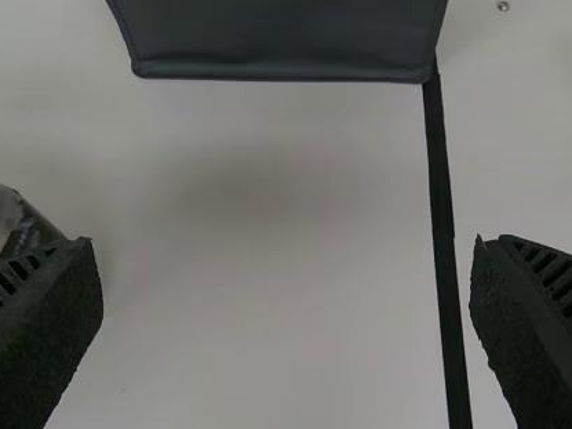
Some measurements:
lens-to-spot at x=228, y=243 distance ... 47 cm.
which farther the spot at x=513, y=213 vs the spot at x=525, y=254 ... The spot at x=513, y=213.
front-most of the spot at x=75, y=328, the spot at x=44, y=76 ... The spot at x=75, y=328.
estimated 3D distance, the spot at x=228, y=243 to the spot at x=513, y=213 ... 25 cm.
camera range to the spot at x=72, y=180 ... 51 cm.
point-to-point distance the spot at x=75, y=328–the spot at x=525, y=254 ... 9 cm.
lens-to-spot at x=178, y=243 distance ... 47 cm.
